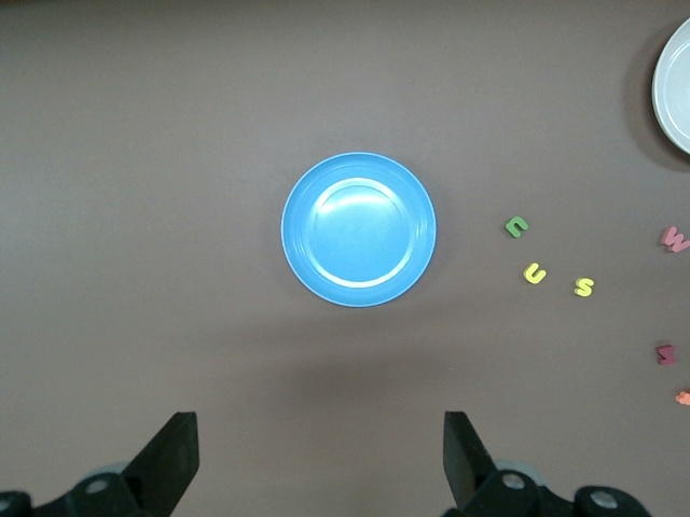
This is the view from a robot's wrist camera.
### Which direction, up or down in its own view, must the hand go to point right at the blue plate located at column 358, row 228?
Up.

### Report the depth value at the blue plate. A rough figure will do.
551 mm.

### In order to align with the blue plate, should the arm translate left or right?
Right.

